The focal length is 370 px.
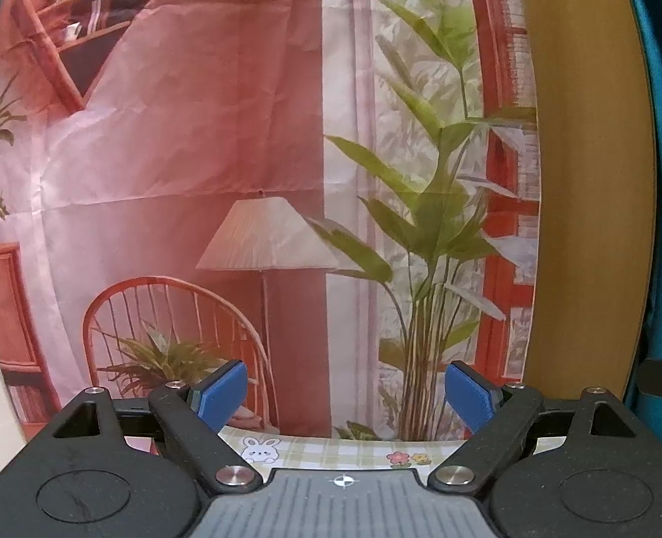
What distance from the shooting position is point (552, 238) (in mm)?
577

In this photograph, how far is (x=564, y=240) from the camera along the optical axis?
1.866 ft

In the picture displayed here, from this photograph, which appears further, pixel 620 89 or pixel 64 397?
pixel 64 397

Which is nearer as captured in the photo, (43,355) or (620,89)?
(620,89)

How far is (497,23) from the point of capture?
19.79 inches

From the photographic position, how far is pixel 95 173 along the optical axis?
61.8 centimetres

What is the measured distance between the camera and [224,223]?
621 mm

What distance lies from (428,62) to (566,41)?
29.2 cm

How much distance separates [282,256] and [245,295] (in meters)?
0.100

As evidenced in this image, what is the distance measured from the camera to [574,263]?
1.872ft

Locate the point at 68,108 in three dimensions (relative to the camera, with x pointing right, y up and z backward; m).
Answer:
(-0.565, 0.342, -0.591)

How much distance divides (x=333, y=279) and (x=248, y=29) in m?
0.473

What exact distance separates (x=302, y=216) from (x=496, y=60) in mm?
437

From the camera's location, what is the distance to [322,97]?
0.565 meters

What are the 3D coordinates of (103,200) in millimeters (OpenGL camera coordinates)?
(-449, 135, -626)

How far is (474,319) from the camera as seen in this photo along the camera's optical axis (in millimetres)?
626

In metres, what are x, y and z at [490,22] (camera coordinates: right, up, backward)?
(0.272, 0.436, -0.503)

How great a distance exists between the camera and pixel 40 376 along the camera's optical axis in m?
0.674

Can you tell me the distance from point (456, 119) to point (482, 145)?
0.061 m

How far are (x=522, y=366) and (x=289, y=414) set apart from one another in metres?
0.463

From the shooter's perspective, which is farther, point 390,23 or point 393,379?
point 393,379
